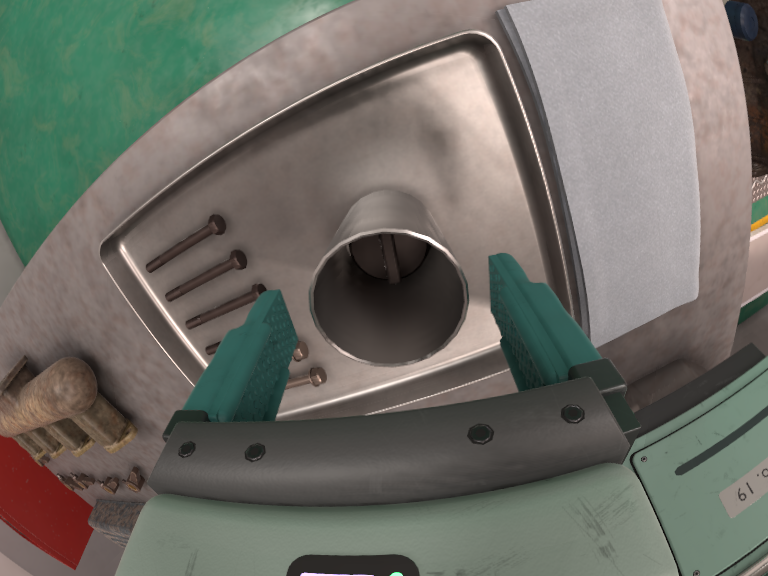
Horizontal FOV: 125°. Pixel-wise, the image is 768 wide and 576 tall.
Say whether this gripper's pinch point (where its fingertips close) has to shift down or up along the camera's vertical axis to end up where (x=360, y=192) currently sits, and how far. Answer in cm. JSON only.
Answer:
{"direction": "up", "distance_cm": 6.3}

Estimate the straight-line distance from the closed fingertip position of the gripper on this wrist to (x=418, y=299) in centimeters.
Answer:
5.0

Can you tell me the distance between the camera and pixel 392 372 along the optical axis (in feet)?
0.910

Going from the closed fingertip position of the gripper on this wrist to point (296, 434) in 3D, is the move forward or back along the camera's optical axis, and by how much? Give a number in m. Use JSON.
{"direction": "back", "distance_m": 0.089}

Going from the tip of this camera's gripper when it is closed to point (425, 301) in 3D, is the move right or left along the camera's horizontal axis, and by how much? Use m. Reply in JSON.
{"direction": "right", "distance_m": 0.022}

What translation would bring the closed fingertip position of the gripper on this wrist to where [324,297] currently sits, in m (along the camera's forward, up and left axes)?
(0.011, 0.001, 0.029)

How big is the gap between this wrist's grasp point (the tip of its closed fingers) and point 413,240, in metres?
0.061

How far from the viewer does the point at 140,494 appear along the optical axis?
453mm

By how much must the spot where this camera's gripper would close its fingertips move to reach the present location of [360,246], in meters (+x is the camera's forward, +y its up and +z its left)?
(0.051, 0.029, 0.015)

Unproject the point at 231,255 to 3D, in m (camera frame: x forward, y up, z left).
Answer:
(0.218, 0.022, 0.101)

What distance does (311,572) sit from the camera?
0.124 feet

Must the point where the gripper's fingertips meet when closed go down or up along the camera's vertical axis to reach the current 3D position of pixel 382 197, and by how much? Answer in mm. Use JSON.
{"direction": "up", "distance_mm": 54}

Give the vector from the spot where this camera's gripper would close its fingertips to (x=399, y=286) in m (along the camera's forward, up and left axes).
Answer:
(0.067, 0.006, -0.008)

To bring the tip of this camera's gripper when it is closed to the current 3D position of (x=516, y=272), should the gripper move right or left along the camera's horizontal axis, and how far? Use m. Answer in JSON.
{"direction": "right", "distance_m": 0.048}

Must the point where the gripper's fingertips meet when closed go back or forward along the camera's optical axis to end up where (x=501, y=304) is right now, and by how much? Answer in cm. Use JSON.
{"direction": "back", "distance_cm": 2.5}

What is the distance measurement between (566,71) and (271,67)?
17.6 centimetres

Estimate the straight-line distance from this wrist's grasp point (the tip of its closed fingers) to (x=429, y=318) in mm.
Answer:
35

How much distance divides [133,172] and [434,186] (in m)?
0.214

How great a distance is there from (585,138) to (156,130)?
0.281 metres

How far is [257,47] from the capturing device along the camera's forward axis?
77.5 cm
